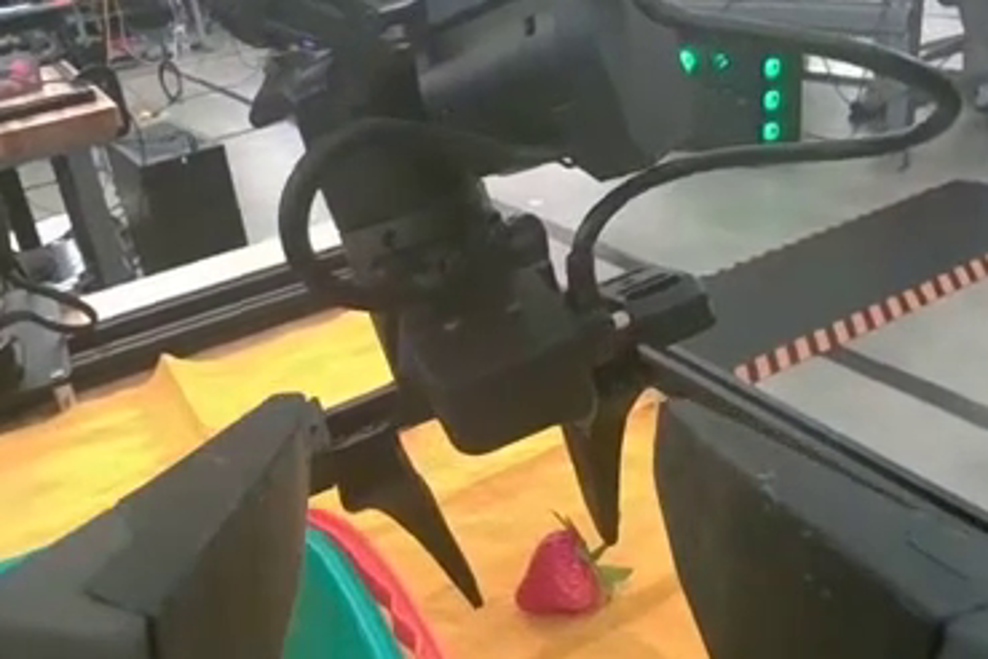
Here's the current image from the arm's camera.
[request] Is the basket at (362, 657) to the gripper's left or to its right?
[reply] left
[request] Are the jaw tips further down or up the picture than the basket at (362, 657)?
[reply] up
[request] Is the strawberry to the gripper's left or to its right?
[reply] right
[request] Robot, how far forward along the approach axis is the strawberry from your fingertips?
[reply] around 8 inches
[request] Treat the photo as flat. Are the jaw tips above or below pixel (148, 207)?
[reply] below
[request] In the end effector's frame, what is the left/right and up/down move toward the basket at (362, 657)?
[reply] left by 1 inch, then down by 5 inches
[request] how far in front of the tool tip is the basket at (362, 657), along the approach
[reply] around 4 inches
